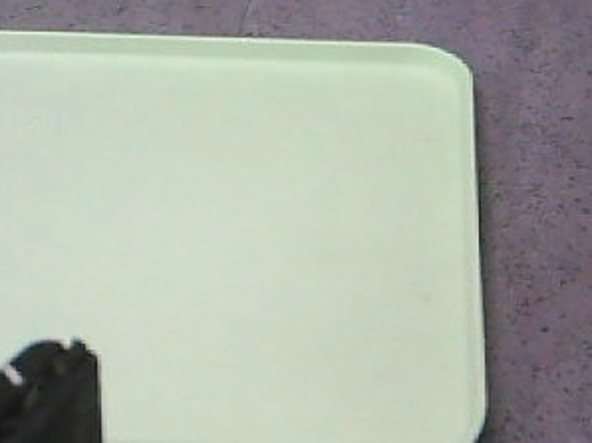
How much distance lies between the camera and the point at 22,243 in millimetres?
415

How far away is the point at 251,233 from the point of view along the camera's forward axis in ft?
1.364

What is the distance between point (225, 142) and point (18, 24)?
0.185 metres

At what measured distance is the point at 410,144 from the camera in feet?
1.508

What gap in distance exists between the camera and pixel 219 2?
1.919 feet

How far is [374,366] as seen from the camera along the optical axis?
36.0 cm

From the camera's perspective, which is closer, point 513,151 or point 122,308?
point 122,308

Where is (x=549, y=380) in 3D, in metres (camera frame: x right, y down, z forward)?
(0.091, 0.057, 0.354)

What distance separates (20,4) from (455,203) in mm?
315

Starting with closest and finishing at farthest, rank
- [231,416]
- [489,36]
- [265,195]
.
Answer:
1. [231,416]
2. [265,195]
3. [489,36]

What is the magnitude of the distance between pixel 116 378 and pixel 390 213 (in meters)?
0.135

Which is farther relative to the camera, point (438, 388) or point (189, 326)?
point (189, 326)

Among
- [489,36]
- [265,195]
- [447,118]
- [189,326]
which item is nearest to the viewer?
[189,326]

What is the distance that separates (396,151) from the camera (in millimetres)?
455

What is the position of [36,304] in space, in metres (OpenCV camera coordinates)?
(-0.100, 0.032, 0.389)

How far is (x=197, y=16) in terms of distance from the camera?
57.2 cm

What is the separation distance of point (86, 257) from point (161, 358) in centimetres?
6.5

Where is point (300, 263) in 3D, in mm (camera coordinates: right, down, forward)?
(2, 17, 402)

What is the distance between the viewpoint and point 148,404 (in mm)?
352

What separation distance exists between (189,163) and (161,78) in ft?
0.254

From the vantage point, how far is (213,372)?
361 millimetres

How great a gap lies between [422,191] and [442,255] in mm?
41

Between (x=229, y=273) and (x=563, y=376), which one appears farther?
(x=229, y=273)
